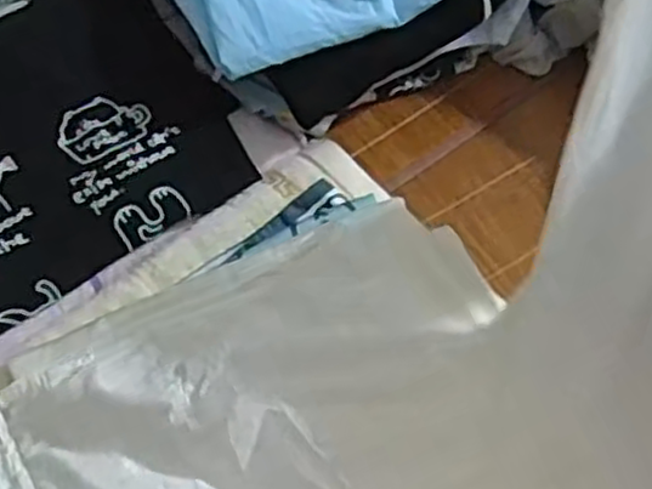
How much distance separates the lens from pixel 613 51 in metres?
0.425

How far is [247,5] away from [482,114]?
22.6cm

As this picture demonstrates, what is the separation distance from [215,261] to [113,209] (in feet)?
0.254

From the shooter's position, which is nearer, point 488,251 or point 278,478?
point 278,478

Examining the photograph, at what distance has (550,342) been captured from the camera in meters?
0.433

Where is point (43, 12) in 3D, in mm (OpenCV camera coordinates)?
(-220, -182, 662)

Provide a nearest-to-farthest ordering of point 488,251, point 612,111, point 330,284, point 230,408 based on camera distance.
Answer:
point 612,111
point 230,408
point 330,284
point 488,251

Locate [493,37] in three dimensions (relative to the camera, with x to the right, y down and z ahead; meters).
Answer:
(0.140, -0.173, 0.691)

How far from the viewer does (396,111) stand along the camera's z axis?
0.713 metres

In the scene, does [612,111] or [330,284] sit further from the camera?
[330,284]

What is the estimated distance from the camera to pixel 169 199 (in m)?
0.595

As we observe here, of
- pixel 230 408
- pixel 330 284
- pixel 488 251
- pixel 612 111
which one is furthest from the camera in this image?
pixel 488 251

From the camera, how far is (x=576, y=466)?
419mm

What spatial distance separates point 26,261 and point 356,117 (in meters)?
0.285

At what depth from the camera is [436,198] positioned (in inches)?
26.76

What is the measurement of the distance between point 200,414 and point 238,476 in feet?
0.131

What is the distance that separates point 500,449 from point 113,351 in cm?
23.8

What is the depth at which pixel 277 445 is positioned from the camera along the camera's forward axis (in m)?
0.466

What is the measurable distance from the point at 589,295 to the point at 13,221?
378mm

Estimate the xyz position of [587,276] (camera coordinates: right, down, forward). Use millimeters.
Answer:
(133, 16, 426)

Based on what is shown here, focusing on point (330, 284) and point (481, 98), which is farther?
point (481, 98)

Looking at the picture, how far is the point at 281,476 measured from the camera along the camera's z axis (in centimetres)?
46.3

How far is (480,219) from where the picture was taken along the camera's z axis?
2.192 feet
